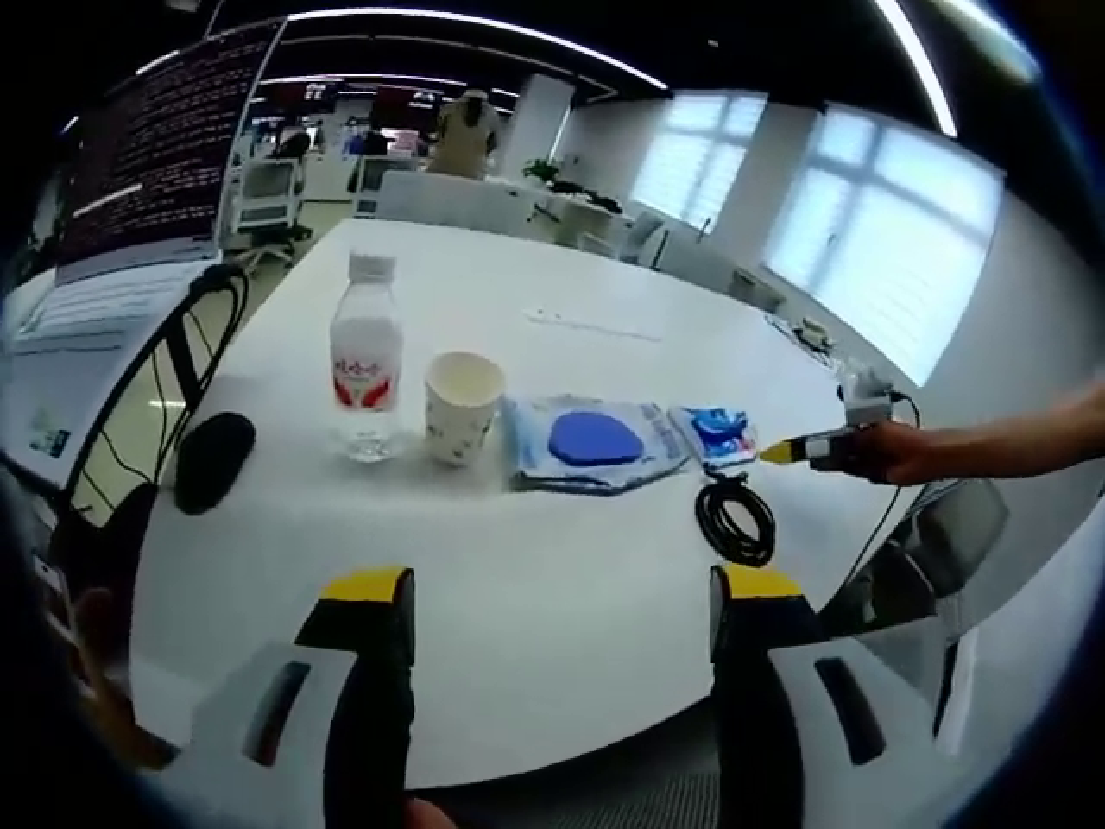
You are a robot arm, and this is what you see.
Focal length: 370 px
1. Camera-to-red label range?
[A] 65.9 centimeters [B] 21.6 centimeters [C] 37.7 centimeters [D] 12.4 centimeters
[B] 21.6 centimeters
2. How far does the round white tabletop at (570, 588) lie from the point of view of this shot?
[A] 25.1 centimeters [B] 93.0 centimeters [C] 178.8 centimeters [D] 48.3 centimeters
[A] 25.1 centimeters
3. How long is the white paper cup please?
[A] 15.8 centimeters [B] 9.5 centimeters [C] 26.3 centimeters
[B] 9.5 centimeters
